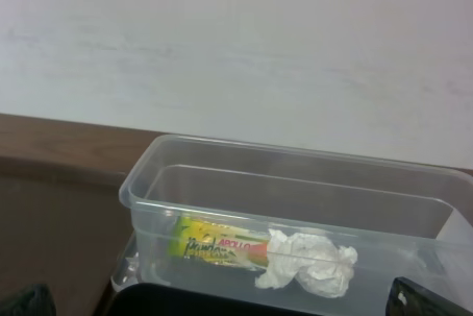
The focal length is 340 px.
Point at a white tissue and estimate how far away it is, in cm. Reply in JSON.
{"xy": [305, 259], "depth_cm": 26.0}
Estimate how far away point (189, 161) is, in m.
0.357
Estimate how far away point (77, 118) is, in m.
0.632
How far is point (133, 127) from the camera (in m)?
0.628
